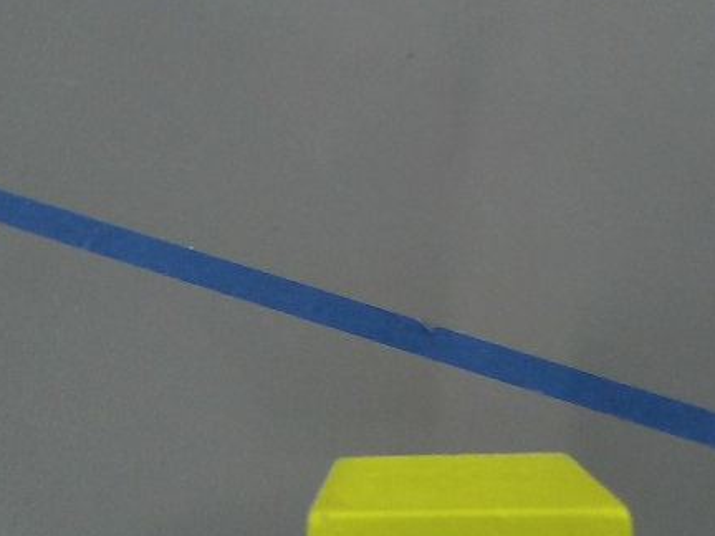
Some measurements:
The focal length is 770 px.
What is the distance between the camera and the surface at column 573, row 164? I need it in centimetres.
23.3
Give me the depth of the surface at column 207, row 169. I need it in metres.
0.245
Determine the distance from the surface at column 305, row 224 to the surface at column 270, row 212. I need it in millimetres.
12
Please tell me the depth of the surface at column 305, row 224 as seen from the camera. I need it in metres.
0.241
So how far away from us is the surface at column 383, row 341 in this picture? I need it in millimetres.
236
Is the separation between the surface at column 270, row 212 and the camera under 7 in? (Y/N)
N
